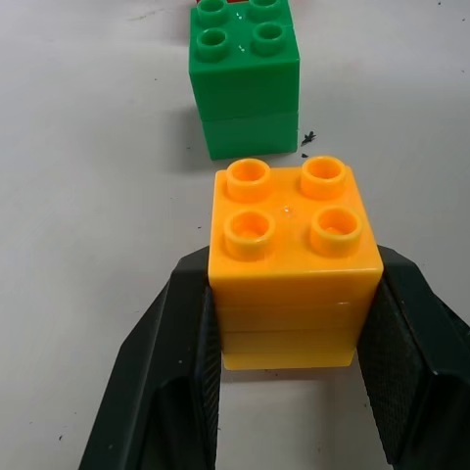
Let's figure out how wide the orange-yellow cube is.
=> 3.2 cm
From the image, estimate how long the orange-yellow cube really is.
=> 4.8 cm
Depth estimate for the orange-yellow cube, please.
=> 7.0 cm
